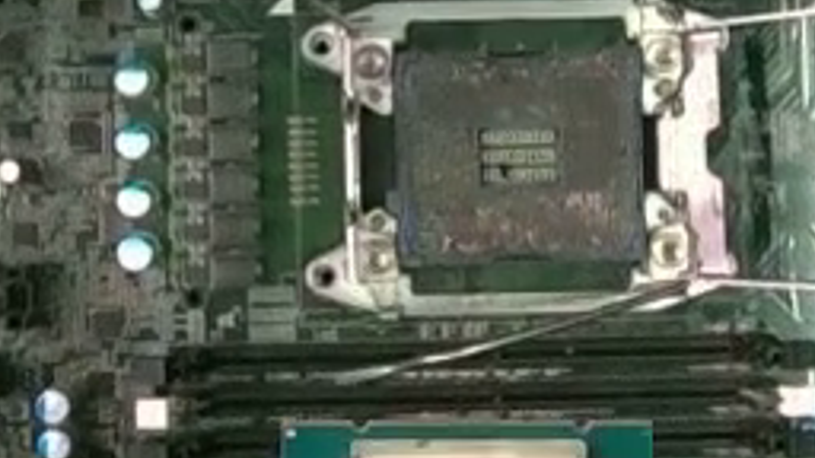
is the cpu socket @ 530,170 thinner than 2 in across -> no
